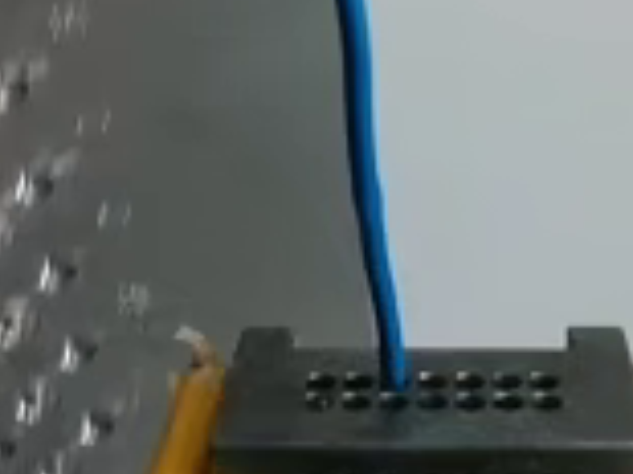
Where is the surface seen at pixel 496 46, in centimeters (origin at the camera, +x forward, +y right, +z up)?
(93.3, 13.7, 14.6)

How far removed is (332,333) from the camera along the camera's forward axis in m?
0.261

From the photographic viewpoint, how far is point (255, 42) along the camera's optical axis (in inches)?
8.83

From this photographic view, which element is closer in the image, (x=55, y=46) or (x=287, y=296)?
(x=55, y=46)

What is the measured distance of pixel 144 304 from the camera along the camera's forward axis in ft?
0.815

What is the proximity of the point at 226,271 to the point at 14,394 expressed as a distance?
5.0 cm

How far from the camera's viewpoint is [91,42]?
0.719ft

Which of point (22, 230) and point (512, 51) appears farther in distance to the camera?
point (512, 51)

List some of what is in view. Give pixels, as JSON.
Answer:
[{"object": "cable", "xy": [357, 124]}]

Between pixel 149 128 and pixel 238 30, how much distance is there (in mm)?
25

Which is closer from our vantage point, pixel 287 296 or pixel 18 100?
pixel 18 100

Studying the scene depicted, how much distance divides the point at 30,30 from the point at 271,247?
0.063 m

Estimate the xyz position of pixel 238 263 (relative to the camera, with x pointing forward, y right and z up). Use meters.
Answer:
(0.247, -0.015, -0.005)

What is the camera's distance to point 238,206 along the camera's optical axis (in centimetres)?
24.1

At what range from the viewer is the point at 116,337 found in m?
0.251

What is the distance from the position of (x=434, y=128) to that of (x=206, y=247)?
0.725 meters

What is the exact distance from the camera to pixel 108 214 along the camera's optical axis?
23.7cm

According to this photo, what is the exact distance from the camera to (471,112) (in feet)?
3.155
